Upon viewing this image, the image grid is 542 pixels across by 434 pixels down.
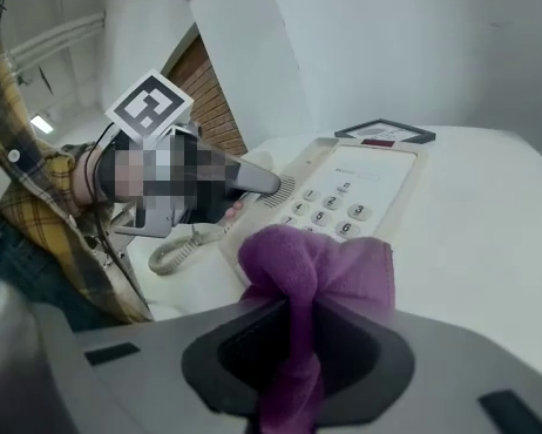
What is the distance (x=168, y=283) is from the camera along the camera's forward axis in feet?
0.795

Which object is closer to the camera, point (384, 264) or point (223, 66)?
point (384, 264)

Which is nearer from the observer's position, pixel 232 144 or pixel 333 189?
pixel 333 189

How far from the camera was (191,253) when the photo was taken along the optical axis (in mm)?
271

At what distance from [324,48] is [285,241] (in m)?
0.589

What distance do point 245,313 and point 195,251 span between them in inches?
8.59

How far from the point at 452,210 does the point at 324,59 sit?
52.9 centimetres

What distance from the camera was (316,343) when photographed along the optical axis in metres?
0.098

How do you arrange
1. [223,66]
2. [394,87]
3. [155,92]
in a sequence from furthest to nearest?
[223,66], [394,87], [155,92]

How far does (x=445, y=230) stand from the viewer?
0.440 ft

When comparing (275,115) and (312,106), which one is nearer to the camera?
(312,106)

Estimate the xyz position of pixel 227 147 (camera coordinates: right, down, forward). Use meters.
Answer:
(-0.344, -0.524, 1.291)

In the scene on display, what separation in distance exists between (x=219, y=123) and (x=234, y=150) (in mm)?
217

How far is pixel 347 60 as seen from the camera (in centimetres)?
39.0

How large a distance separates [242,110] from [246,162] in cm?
65.8

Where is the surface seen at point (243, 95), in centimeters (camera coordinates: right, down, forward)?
(-12.6, -48.9, 63.6)

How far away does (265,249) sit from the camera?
11.4 cm

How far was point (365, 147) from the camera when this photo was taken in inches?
6.72

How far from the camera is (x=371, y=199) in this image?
0.424 feet

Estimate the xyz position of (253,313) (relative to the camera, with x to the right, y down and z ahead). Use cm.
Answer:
(-0.9, 4.7, 8.3)

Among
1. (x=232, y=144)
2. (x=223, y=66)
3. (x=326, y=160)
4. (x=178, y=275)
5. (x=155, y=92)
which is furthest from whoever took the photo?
(x=232, y=144)

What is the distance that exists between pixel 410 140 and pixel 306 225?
0.298 m

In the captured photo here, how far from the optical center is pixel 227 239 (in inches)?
8.75
